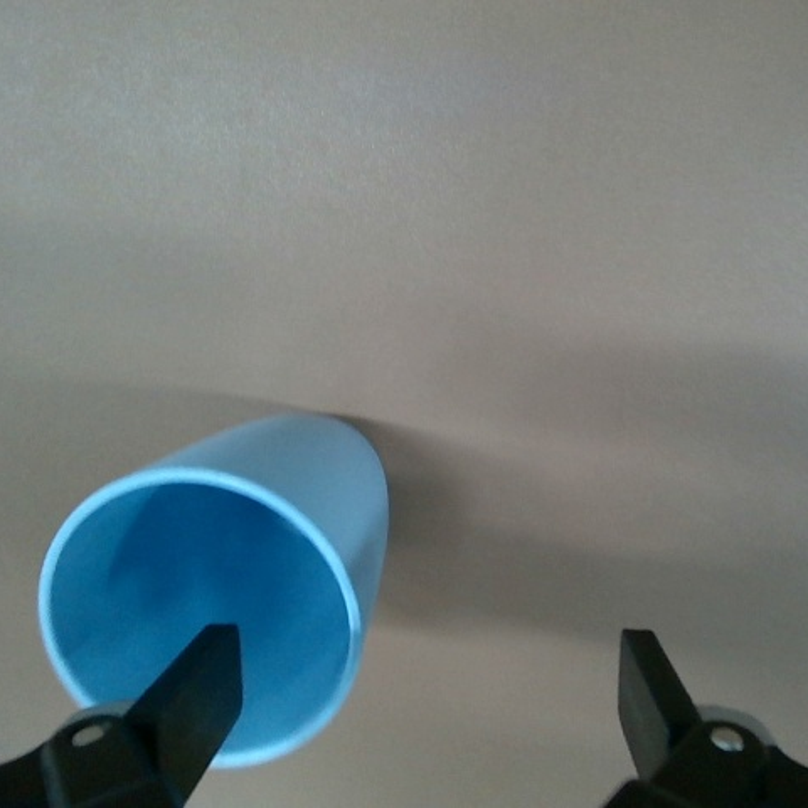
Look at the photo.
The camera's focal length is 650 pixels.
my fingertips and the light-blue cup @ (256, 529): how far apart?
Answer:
10.8 cm
